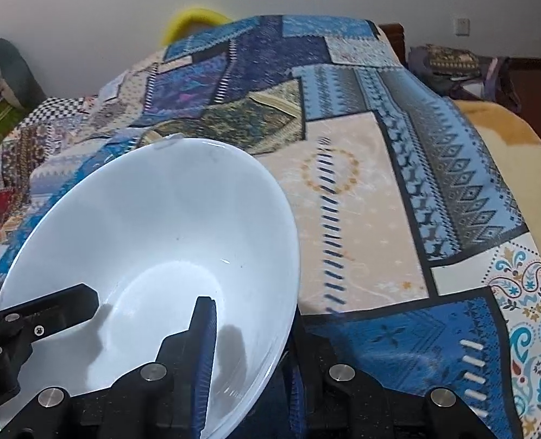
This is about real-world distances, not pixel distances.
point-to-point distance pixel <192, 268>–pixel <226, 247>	2.2 centimeters
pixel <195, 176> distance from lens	14.8 centimeters
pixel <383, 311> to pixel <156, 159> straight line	16.4 centimeters
